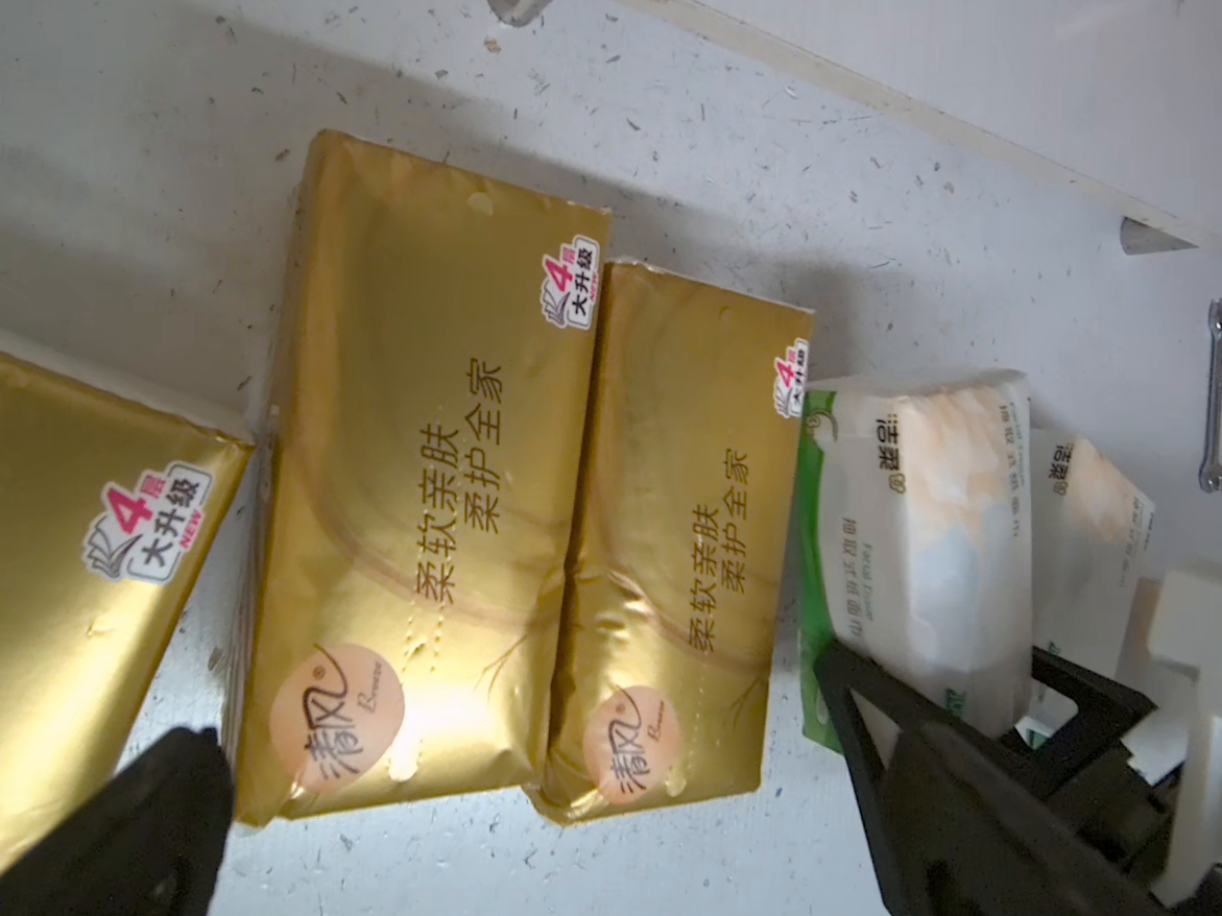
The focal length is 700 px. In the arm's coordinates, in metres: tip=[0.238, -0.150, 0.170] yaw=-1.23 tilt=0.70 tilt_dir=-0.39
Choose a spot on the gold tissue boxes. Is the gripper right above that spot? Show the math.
Gold tissue boxes: at (427, 481)
Where the gripper would land: (389, 604)
Error right in the image ≈ 0.009 m
Error up in the image ≈ 0.026 m
Image right, in the arm's axes = (cos(yaw), sin(yaw)) = (cos(-1.23), sin(-1.23)) = (0.334, -0.942)
Image up, in the arm's axes = (-sin(yaw), cos(yaw)) = (0.942, 0.334)
Move = error right × image right + error up × image up = 0.009 × (0.334, -0.942) + 0.026 × (0.942, 0.334) = (0.027, 0.000) m
Target = tip + move = (0.238, -0.150) + (0.027, 0.000) = (0.265, -0.150) m
Length of the move = √(0.027² + 0.000²) = 0.027 m
Lined up (within 0.02 m)? 0.027 ≥ 0.02, so no
